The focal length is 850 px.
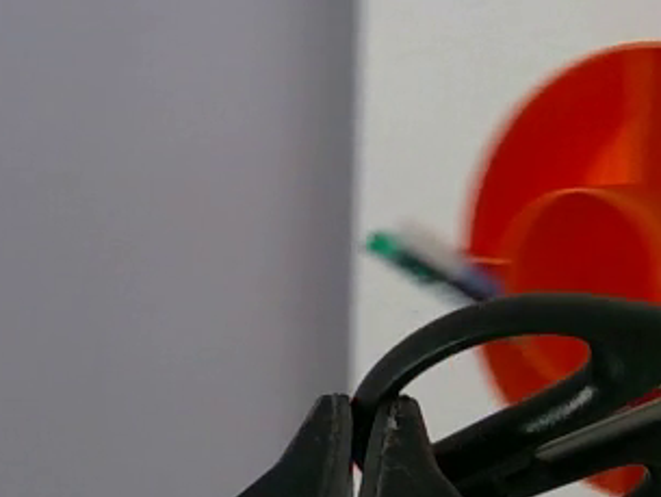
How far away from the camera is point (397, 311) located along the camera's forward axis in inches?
19.69

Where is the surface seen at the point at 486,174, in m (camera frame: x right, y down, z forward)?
(0.059, -0.027, 0.317)

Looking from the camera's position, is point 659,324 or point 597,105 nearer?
point 659,324

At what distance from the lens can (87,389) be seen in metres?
0.49

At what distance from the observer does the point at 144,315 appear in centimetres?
50.7

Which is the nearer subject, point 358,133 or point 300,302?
point 358,133

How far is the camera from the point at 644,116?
266mm

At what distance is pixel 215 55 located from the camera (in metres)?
0.51

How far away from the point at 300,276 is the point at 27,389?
183 millimetres

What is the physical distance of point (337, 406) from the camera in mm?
136

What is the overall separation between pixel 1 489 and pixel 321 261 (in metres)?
0.23

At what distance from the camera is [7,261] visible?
458 millimetres

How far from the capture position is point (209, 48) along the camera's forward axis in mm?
509

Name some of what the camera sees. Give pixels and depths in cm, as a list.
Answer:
- cup (636,116): 27.0 cm
- scissors (534,322): 13.0 cm

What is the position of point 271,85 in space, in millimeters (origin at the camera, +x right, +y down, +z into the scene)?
(-35, -99, 538)

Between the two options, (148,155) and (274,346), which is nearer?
(148,155)

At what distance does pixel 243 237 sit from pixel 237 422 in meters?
0.12

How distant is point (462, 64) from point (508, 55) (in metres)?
0.03
